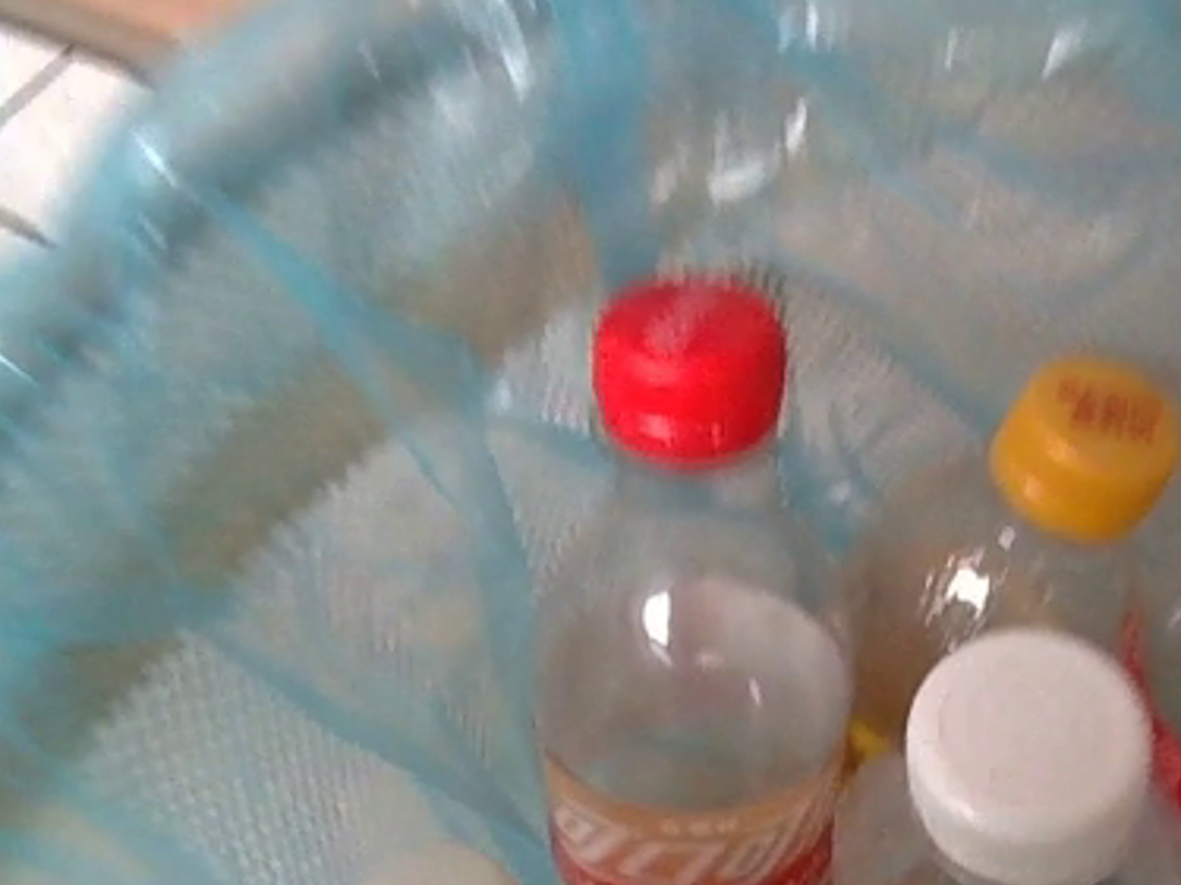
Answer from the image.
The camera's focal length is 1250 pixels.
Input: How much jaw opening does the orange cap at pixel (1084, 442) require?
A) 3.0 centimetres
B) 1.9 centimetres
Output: A
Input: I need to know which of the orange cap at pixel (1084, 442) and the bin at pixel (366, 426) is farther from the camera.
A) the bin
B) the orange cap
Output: B
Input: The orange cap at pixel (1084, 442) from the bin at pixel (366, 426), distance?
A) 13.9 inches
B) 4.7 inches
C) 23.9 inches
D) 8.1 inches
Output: B
